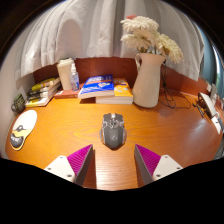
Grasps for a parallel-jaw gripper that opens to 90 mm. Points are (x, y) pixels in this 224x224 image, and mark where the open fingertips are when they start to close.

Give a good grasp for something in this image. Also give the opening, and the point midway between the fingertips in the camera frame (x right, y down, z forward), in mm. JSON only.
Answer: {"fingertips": [[96, 132], [127, 129]], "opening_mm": 89, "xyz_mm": [1, 54, 244]}

